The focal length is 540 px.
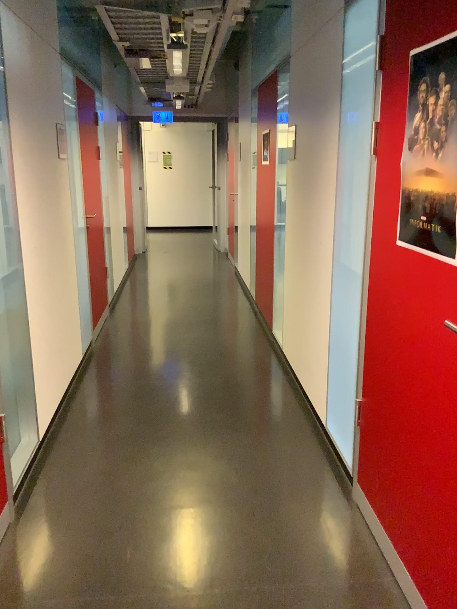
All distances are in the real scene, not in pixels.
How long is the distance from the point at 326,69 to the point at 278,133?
1438 mm

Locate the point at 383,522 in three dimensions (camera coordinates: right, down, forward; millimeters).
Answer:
(591, 836, 2092)

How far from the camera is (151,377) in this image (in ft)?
12.4

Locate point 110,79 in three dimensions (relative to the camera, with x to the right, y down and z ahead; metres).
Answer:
(-0.98, -1.86, 4.46)

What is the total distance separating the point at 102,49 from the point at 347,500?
353cm

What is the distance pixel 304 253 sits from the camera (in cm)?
332

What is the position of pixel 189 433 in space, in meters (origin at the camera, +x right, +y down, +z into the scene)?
(-0.22, 0.72, 3.04)

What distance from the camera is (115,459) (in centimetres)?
277

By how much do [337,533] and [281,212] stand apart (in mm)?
2723

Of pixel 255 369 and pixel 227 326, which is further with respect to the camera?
pixel 227 326

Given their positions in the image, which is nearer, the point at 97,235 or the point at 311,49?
the point at 311,49

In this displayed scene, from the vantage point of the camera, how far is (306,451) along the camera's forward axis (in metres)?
2.85

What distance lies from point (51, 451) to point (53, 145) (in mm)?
1670

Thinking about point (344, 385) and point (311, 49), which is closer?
point (344, 385)

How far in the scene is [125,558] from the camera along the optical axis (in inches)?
81.9

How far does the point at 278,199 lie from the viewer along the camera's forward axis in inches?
174

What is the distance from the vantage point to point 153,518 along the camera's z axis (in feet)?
7.60

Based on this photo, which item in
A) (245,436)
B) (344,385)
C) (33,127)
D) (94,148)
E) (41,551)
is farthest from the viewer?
(94,148)

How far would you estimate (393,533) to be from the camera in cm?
200

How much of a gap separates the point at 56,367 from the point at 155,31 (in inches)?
88.2

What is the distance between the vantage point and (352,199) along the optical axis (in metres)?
2.40

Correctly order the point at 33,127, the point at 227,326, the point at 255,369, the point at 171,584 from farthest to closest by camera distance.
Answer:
the point at 227,326
the point at 255,369
the point at 33,127
the point at 171,584

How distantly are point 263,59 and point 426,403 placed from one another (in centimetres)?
347
